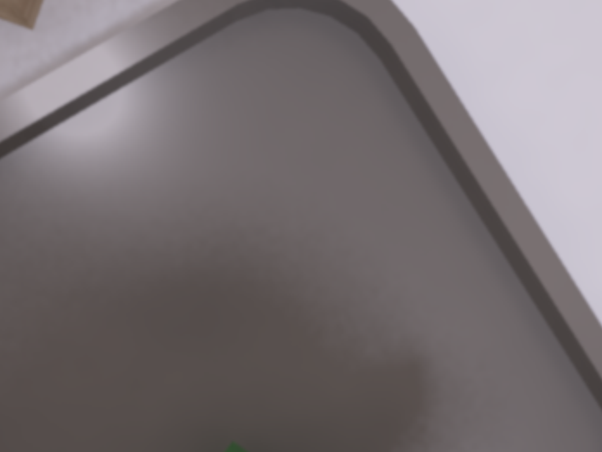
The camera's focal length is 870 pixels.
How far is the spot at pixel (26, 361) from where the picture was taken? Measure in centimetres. 17.1cm.
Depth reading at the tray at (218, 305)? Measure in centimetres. 17.6cm.
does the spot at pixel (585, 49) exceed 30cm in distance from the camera No.
